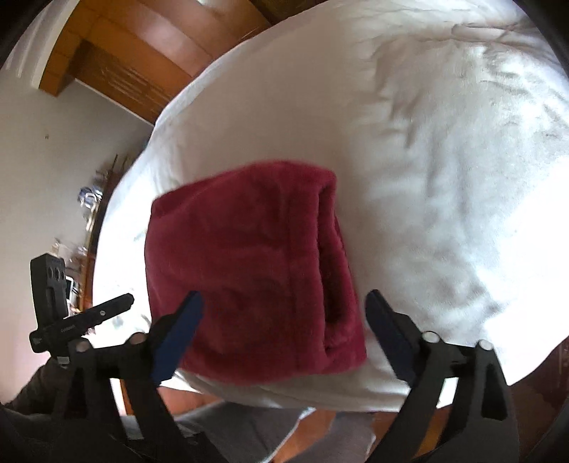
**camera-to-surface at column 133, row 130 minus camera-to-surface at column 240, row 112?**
Approx. 238.2 centimeters

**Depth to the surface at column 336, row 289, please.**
Approx. 17.7 centimeters

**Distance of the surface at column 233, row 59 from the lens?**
Approx. 100.4 centimeters

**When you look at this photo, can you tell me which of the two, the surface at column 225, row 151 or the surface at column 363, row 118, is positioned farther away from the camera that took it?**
The surface at column 225, row 151

